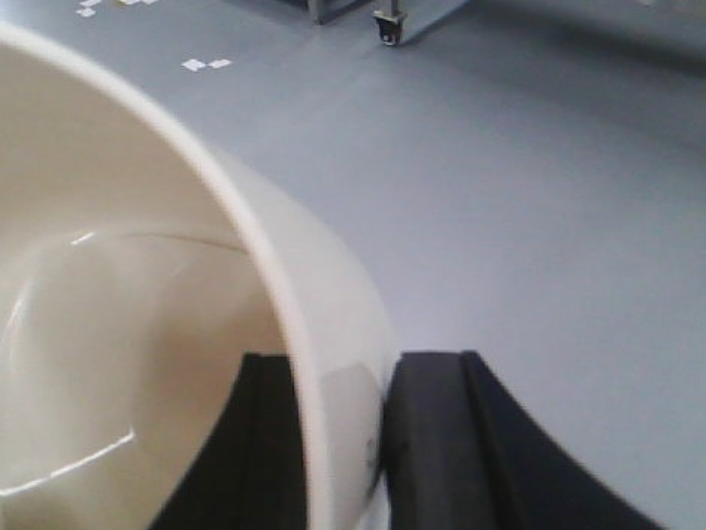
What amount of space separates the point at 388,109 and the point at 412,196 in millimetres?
359

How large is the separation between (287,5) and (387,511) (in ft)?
7.972

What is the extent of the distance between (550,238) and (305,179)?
1.871ft

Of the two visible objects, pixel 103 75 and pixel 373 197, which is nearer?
pixel 103 75

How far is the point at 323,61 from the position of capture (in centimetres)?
208.5

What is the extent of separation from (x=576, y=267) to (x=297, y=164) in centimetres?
68.9

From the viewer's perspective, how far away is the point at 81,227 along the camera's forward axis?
186 mm

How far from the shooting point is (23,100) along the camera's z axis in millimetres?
150

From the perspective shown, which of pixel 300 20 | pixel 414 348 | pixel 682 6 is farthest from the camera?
pixel 300 20

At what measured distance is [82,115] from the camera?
0.481 ft

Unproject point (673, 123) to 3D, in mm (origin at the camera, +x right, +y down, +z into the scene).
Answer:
(795, -352, 1800)

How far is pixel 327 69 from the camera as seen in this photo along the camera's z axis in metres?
2.058

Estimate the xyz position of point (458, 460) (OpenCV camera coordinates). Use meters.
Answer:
(0.014, 0.025, 0.097)

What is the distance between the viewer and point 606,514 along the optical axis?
80 mm

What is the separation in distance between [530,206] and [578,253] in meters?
0.164

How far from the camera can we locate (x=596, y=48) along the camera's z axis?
2069mm

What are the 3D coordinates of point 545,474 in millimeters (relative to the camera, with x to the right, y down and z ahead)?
(22, 24, 87)

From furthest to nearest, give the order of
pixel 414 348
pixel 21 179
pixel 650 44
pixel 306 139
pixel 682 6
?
pixel 650 44 > pixel 306 139 > pixel 682 6 > pixel 414 348 > pixel 21 179

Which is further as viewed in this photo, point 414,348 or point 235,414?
point 414,348

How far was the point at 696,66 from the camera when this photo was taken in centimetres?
197.4

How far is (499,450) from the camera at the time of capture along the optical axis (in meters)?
0.091

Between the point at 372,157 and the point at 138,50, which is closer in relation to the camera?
the point at 372,157

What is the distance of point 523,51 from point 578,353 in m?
1.078
